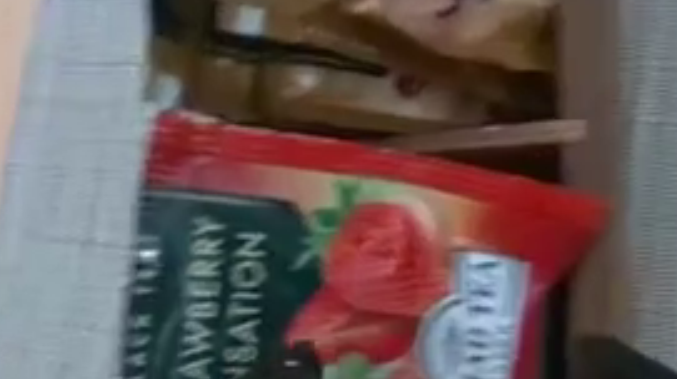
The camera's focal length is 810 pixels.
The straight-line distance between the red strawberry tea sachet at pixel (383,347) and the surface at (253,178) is 3cm.
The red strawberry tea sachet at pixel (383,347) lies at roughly 12cm from the camera.
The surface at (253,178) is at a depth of 12cm.
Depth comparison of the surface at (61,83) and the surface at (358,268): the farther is the surface at (61,83).
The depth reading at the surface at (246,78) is 14cm.
